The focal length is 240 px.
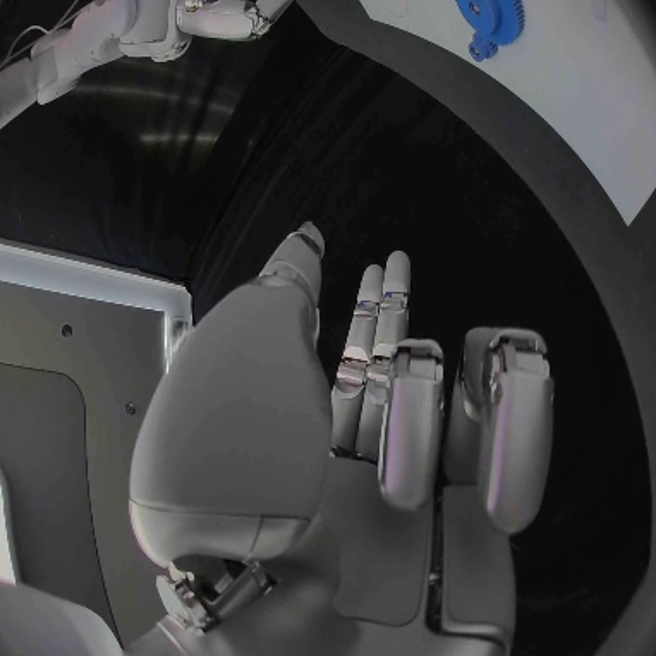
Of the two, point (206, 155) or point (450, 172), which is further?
point (206, 155)

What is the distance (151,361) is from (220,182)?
3.432ft

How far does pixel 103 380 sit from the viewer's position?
1050mm

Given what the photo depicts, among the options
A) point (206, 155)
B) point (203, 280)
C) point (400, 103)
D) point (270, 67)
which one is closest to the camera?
point (400, 103)

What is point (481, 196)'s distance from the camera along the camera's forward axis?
35.1cm

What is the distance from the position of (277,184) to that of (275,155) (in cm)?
13.4

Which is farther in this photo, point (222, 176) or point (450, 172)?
point (222, 176)

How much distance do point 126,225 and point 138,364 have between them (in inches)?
29.91

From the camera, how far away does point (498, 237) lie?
0.340 meters

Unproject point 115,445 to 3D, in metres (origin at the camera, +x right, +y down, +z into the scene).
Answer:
(-1.283, 0.597, 0.981)

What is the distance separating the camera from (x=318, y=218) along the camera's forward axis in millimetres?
662

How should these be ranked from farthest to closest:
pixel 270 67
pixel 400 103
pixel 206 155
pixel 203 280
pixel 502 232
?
pixel 203 280 > pixel 206 155 > pixel 270 67 > pixel 400 103 > pixel 502 232

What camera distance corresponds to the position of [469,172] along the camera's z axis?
36.4cm

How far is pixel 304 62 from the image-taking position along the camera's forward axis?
696 mm

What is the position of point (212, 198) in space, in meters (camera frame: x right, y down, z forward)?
(-0.645, -0.587, 1.125)

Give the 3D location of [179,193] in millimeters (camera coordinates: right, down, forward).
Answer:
(-827, -610, 1052)

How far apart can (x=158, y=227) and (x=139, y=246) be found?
0.861 ft

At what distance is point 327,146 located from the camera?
0.648 m

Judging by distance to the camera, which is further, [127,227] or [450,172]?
[127,227]

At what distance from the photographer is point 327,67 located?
0.665 meters

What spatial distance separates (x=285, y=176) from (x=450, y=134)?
592 mm

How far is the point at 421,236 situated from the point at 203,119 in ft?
3.355

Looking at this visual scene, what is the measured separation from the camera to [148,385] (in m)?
1.225
